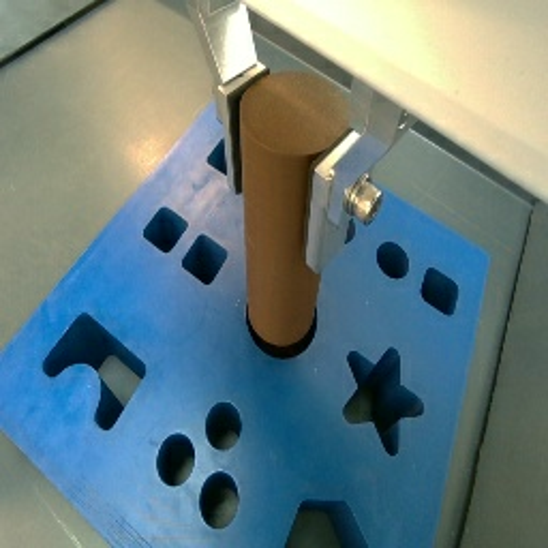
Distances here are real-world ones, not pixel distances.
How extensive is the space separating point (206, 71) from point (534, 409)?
1.220ft

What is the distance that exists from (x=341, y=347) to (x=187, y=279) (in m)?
0.099

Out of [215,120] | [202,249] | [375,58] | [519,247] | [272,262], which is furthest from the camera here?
[519,247]

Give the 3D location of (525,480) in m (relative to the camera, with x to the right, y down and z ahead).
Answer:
(0.158, 0.095, 0.202)

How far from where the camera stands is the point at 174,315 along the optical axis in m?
0.197

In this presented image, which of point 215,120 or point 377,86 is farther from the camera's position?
point 215,120

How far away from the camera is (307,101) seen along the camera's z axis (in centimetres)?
12.1

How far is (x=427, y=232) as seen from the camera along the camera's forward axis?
0.777ft

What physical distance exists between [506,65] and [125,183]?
0.295 meters

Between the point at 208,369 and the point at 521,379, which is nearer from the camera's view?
the point at 208,369

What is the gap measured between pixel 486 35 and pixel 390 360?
0.164m

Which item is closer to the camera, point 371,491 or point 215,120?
point 371,491

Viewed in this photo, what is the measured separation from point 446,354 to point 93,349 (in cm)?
22.3

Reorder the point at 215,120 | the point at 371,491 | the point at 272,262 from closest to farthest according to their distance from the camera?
the point at 272,262 → the point at 371,491 → the point at 215,120

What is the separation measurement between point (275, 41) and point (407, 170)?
0.198 metres

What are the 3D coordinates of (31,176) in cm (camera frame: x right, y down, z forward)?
(-21.1, -6.5, 29.5)

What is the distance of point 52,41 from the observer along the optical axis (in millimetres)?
372

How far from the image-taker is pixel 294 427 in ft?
0.579

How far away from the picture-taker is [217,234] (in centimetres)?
22.3

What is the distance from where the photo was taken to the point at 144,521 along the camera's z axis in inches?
6.09

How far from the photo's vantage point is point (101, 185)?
0.971 feet

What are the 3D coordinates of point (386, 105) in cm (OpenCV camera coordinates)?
(3.3, -3.5, 9.2)

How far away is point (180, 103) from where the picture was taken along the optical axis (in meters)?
0.345
